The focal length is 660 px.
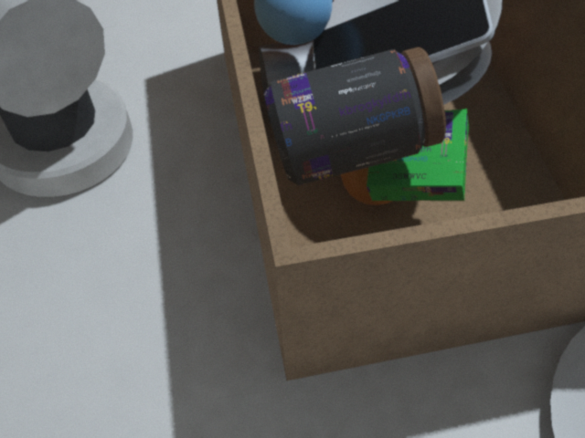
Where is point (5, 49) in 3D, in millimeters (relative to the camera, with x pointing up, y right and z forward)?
(126, -214, 500)

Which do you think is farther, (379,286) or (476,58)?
(476,58)

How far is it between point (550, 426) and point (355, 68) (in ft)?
0.997

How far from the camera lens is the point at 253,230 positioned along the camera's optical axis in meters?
0.604

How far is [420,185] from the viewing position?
50.8 centimetres

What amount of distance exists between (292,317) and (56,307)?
0.778ft

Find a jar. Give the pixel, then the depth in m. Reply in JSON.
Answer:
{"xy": [356, 114], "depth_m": 0.432}

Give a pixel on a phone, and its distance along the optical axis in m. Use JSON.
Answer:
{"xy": [407, 31], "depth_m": 0.535}

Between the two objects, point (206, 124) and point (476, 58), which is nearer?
point (476, 58)

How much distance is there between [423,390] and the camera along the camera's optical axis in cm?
50.9

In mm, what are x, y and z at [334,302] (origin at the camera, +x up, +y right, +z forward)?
(-55, 27, 428)

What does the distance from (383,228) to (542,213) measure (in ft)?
0.698

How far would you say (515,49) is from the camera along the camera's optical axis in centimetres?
66.1

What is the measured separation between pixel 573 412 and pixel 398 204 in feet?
0.764

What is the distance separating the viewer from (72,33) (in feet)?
1.749

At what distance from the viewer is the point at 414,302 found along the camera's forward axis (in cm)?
45.1

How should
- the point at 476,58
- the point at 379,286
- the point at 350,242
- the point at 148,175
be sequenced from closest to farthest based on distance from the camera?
the point at 350,242, the point at 379,286, the point at 476,58, the point at 148,175

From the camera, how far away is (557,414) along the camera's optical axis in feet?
1.561

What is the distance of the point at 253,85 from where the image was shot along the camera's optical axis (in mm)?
470
